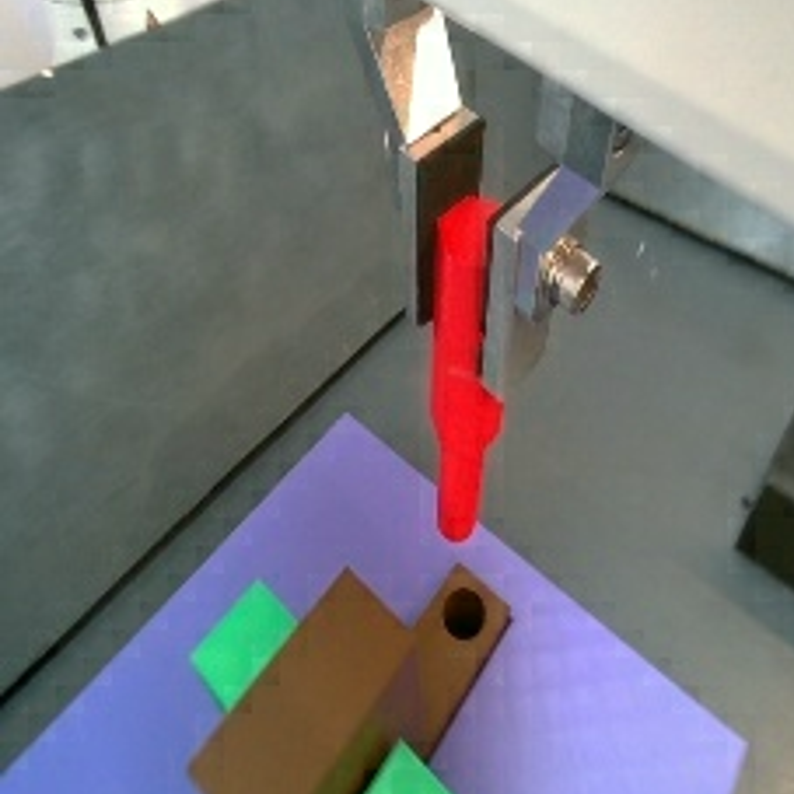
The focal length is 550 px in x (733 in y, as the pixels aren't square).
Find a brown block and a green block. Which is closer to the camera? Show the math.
Brown block: at (285, 771), depth: about 14.1 cm
Green block: at (260, 624), depth: about 19.0 cm
Comparison: 14.1 < 19.0
Closer: brown block
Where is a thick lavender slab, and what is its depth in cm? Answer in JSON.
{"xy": [575, 757], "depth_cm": 21.8}
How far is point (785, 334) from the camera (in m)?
0.435
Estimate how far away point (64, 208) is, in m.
0.317
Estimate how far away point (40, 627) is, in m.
0.297
